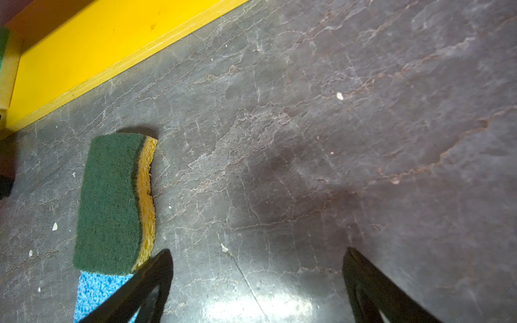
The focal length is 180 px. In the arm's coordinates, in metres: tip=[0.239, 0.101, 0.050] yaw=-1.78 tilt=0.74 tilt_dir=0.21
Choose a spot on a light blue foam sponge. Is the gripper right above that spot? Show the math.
Light blue foam sponge: pixel (97, 287)
Going straight down, the gripper lands at: (272, 241)
Gap right in the image ~ -0.151 m
Gap up in the image ~ -0.041 m
Image right, in the arm's axes = (cos(yaw), sin(yaw)) = (cos(-1.78), sin(-1.78)) = (-0.208, -0.978)
Image up, in the arm's axes = (-sin(yaw), cos(yaw)) = (0.978, -0.208)
Move = gap right * image right + gap up * image up = -0.151 * (-0.208, -0.978) + (-0.041) * (0.978, -0.208) = (-0.009, 0.156) m
New position = tip + move = (0.239, 0.101) + (-0.009, 0.156) = (0.230, 0.257) m
Length of the move = sqrt((-0.009)**2 + 0.156**2) = 0.156 m
Lined up (within 0.02 m)? 0.156 >= 0.02, so no
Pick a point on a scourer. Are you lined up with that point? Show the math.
Scourer: pixel (117, 222)
Going straight down, the gripper lands at: (272, 241)
Gap right in the image ~ -0.124 m
Gap up in the image ~ 0.011 m
Image right, in the arm's axes = (cos(yaw), sin(yaw)) = (cos(-1.78), sin(-1.78)) = (-0.208, -0.978)
Image up, in the arm's axes = (-sin(yaw), cos(yaw)) = (0.978, -0.208)
Move = gap right * image right + gap up * image up = -0.124 * (-0.208, -0.978) + 0.011 * (0.978, -0.208) = (0.037, 0.119) m
New position = tip + move = (0.239, 0.101) + (0.037, 0.119) = (0.276, 0.220) m
Length of the move = sqrt(0.037**2 + 0.119**2) = 0.125 m
Lined up (within 0.02 m)? 0.125 >= 0.02, so no
